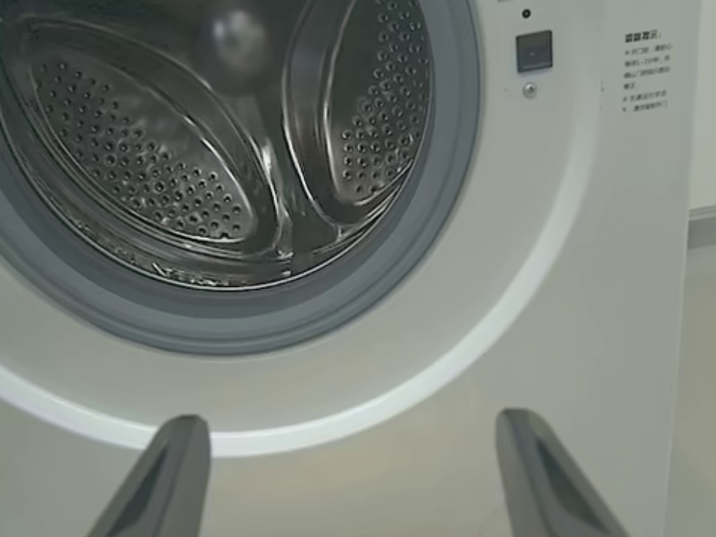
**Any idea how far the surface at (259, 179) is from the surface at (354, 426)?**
38.0 centimeters.

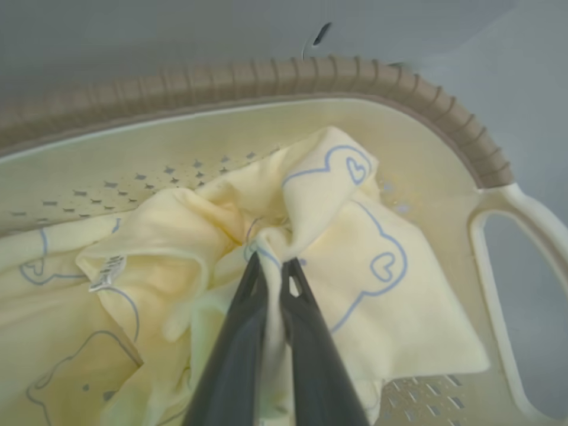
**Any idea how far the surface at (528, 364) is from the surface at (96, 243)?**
44.1 centimeters.

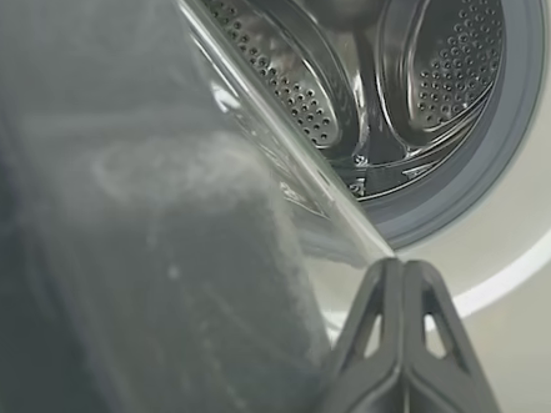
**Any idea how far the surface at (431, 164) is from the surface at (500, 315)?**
14.5 centimeters.

